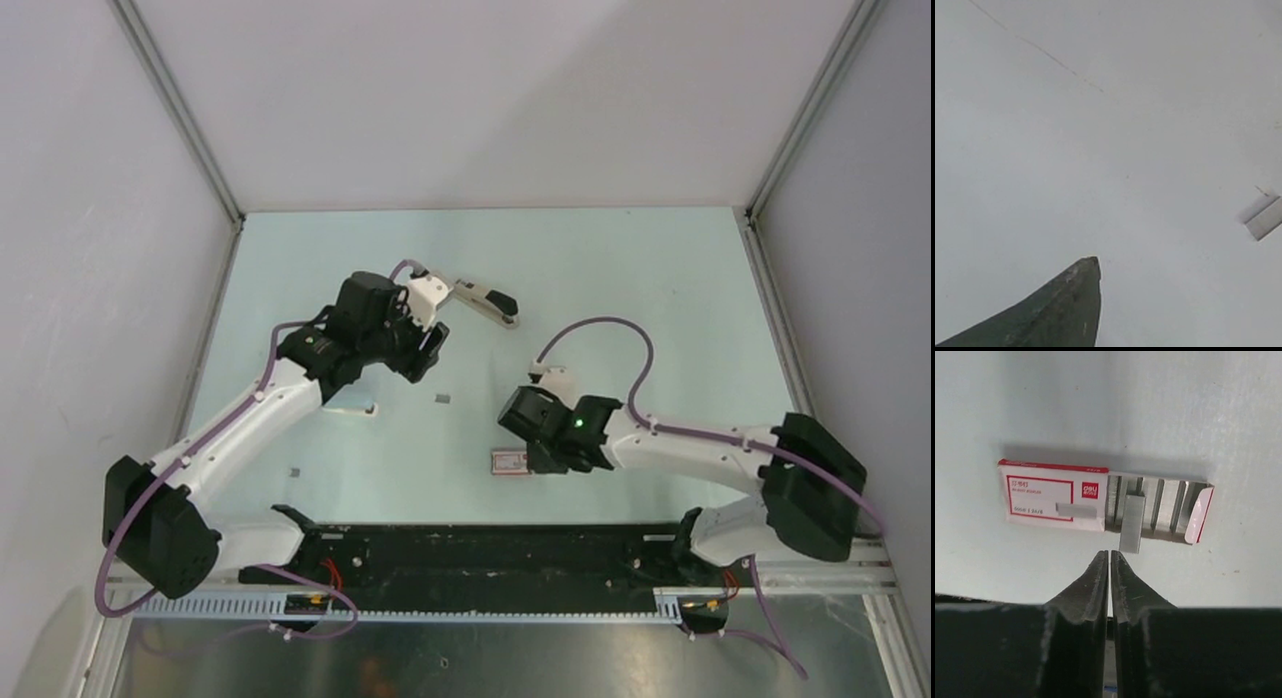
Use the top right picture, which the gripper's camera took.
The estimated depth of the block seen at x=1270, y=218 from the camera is 299 millimeters.
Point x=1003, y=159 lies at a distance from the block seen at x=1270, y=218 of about 167 millimeters.
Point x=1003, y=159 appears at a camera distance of 349 millimeters.
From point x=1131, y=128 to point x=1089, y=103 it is 30 millimeters.
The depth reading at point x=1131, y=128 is 327 millimeters.
